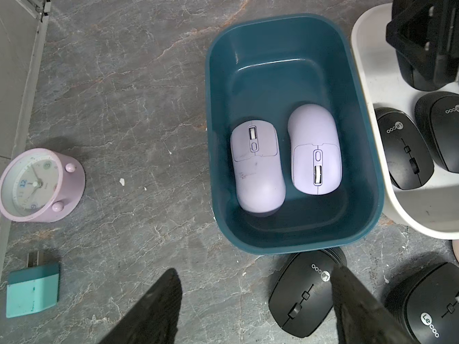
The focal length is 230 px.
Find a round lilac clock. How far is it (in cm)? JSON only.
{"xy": [43, 178], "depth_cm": 28.9}
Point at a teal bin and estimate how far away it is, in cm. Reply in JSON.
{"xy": [280, 63], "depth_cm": 32.6}
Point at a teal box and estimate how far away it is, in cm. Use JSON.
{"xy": [32, 289], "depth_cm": 25.3}
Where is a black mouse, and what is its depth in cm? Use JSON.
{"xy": [445, 114], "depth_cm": 26.5}
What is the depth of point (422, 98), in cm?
28.8
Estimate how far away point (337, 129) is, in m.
0.30
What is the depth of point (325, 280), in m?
0.23
